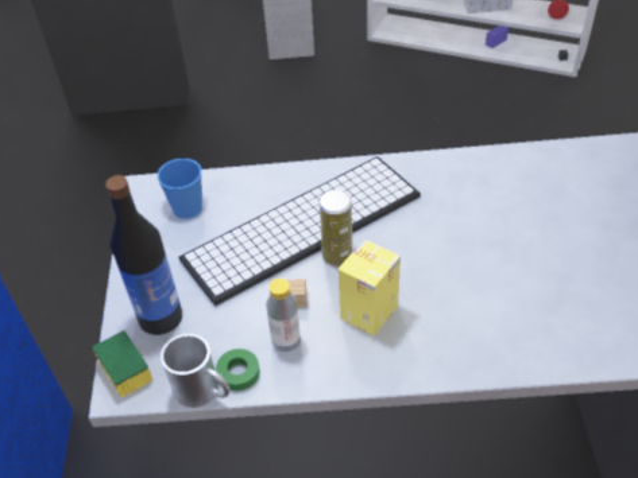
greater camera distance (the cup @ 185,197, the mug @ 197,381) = the cup
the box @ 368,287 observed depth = 1.17 m
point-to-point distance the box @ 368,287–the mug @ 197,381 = 0.29 m
